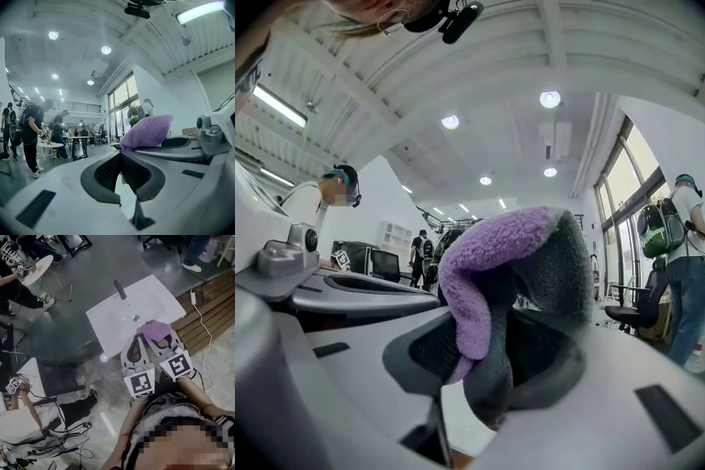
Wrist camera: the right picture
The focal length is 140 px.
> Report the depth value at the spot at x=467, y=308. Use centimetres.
7.2 cm
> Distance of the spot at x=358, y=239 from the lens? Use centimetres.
277.9 cm
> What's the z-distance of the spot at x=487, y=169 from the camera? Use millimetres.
5202 mm
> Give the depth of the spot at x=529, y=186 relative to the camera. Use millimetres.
5630 mm
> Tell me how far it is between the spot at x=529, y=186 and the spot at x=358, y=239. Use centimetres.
632.6 cm
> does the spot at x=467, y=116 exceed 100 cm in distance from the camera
yep
